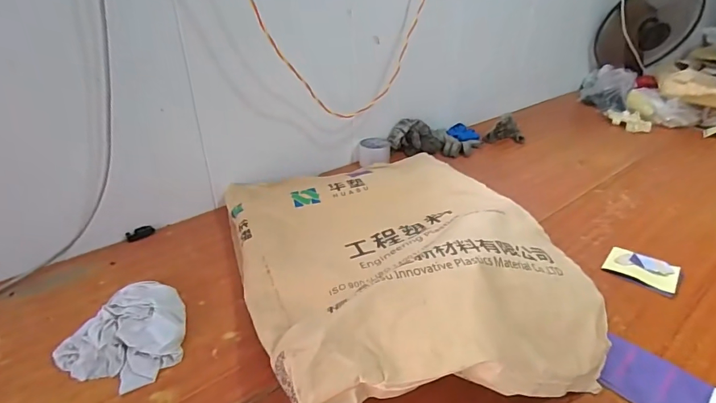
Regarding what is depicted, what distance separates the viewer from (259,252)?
74.7cm

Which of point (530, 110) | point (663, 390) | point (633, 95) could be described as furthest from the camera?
point (530, 110)

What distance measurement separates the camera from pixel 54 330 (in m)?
0.658

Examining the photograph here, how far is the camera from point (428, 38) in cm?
120.5

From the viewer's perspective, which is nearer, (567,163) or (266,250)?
(266,250)

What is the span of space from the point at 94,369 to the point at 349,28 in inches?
32.51

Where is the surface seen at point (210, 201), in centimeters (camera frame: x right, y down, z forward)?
(-31.8, 0.0, 95.8)

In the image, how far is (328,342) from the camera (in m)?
0.434

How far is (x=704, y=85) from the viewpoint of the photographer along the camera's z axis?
1.335 metres

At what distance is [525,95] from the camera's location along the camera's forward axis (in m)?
1.653

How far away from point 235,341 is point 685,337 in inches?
27.11

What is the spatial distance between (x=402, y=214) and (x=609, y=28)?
139.4cm

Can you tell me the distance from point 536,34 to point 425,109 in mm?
616

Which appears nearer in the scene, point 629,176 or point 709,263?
point 709,263

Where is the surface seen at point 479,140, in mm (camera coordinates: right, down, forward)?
(377, -187, 1314)

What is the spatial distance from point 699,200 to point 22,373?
1351 mm

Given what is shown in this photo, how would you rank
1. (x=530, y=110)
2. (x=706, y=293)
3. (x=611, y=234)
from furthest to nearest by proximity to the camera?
(x=530, y=110), (x=611, y=234), (x=706, y=293)

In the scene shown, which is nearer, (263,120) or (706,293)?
(706,293)

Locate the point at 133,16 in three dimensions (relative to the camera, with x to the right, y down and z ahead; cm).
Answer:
(-36.2, -29.8, 73.3)

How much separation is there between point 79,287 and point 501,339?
675mm

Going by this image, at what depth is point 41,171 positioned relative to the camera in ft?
3.003

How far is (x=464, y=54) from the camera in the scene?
4.316ft

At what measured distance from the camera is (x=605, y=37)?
170.9 cm
